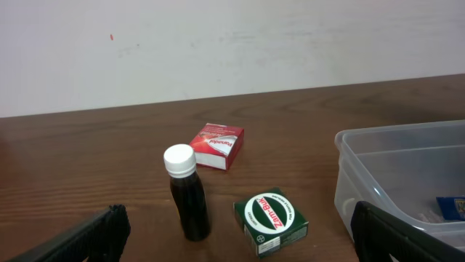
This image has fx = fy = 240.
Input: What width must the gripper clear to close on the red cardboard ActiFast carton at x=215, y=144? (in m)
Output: 0.076 m
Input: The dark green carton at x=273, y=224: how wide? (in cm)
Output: 6.2 cm
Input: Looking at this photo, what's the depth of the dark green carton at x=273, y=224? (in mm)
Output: 250 mm
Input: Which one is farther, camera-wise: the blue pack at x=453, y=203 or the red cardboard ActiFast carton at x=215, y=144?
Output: the red cardboard ActiFast carton
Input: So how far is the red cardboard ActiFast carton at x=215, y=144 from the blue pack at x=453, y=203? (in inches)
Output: 11.9 in
